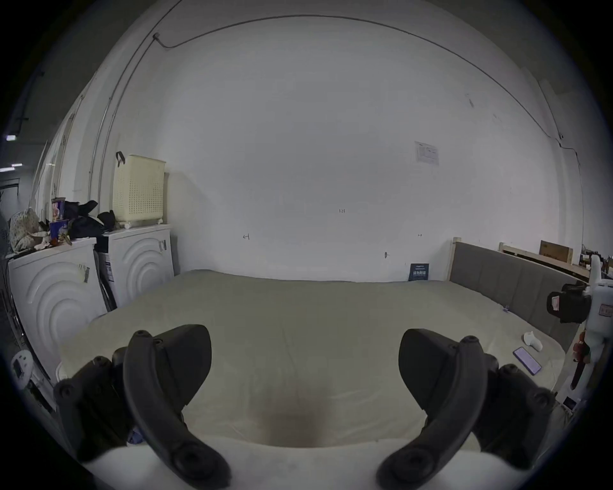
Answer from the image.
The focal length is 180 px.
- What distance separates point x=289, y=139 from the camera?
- 42 inches
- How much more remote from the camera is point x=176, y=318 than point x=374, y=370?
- 6 inches
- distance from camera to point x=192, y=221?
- 47 inches
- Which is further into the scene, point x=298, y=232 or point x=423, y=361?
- Point x=298, y=232
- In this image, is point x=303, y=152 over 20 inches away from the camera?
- Yes
